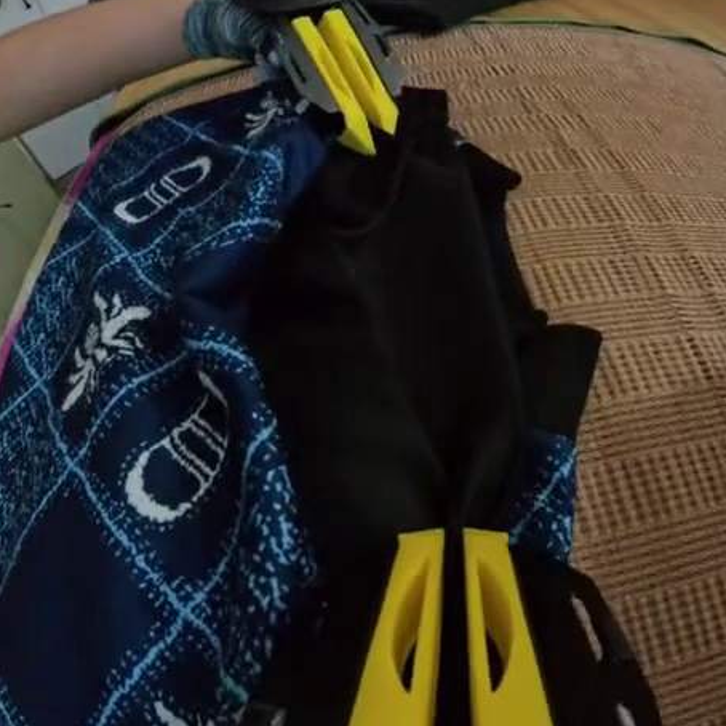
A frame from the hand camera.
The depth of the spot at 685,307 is 24 cm.
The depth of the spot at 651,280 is 25 cm.
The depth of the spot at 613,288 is 25 cm.
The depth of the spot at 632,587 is 16 cm.
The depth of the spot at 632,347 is 23 cm.
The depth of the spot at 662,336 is 23 cm.
